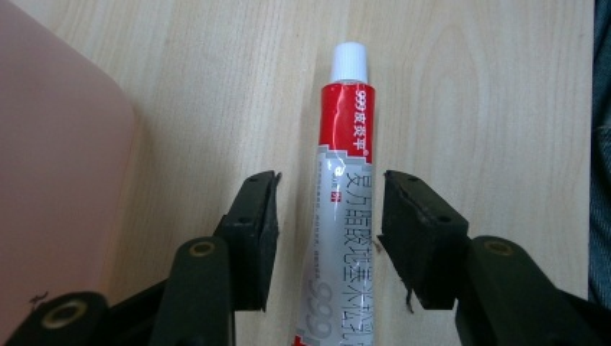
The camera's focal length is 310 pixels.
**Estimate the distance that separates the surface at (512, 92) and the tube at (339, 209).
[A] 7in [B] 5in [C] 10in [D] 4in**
D

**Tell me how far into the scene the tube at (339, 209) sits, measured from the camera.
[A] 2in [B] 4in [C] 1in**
B

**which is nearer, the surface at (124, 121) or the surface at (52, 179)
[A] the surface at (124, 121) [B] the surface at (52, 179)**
B

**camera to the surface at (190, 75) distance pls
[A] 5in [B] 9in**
A

